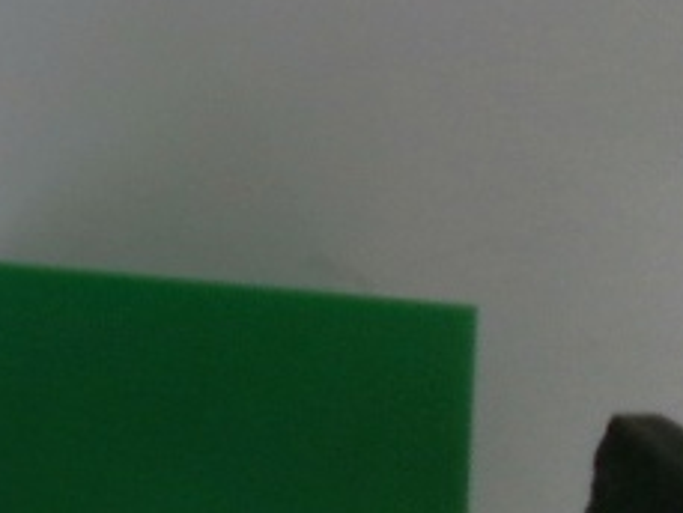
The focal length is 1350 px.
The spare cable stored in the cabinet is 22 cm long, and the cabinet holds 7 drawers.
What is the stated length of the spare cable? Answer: The spare cable is stated to be 22 cm long.
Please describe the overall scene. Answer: A plain, flat-looking green shape with straight edges occupies the lower left of the view, against a smooth grey background. A dark, rounded tip is partly visible at the lower right edge. The image is somewhat blurry and dimly lit.
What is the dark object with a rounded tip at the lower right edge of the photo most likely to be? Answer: It is most likely the tip of one of the gripper's fingers.
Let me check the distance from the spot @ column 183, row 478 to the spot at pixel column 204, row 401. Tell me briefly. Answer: Roughly 0.7cm in a straight line.
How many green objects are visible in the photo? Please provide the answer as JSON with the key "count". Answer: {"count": 1}
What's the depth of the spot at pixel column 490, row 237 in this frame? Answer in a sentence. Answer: The camera is 17.4cm from the spot at pixel column 490, row 237.
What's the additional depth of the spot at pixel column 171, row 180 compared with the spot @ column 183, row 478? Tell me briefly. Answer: 4.3cm, approximately.
